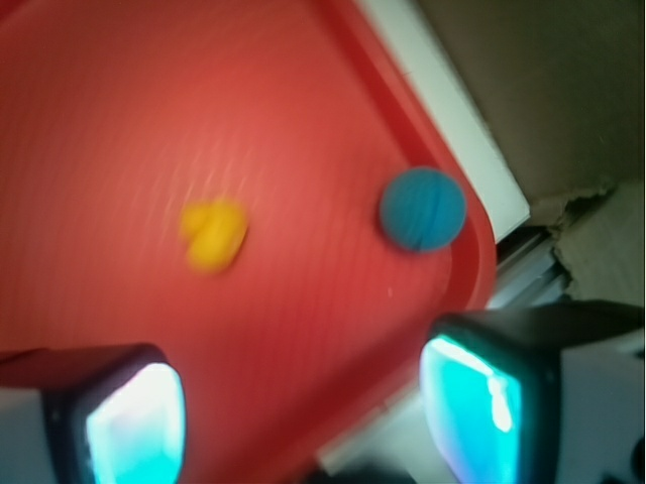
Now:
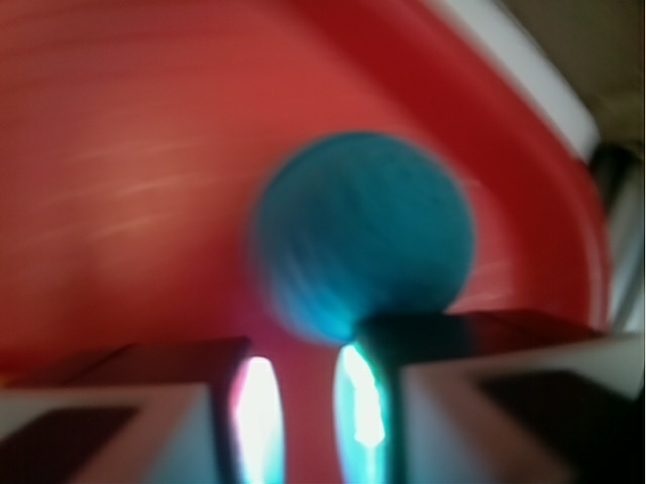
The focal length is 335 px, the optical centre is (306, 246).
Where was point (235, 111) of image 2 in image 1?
[291, 134]
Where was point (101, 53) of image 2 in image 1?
[236, 93]
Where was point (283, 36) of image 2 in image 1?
[323, 103]
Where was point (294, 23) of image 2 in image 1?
[330, 97]
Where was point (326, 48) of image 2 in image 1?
[343, 113]
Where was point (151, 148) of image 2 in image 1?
[248, 143]
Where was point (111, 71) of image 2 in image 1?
[239, 103]
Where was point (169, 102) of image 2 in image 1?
[261, 123]
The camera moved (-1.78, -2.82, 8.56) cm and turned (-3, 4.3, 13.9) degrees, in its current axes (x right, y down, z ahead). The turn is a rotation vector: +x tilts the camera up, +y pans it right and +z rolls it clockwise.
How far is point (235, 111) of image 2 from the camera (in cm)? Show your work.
In image 1: (291, 134)
Lens distortion: small
Corrected for the turn = (291, 134) rotated by (3, -4.3, -13.9) degrees = (236, 123)
Shift in y = 123 − 111 = 12 px
Pixels from centre = 123 − 246 = -123 px
Depth = (focal length × move down − pixels from centre × move ahead) / shift = (335 × (-2.82) − (-123) × 8.56) / 12 = (-944.7 − (-1052.88)) / 12 = 108.18 / 12 = 9.0 cm
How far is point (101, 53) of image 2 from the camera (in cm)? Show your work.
In image 1: (236, 93)
Lens distortion: too large to triangulate
Depth by eye ≈ 7.6 cm
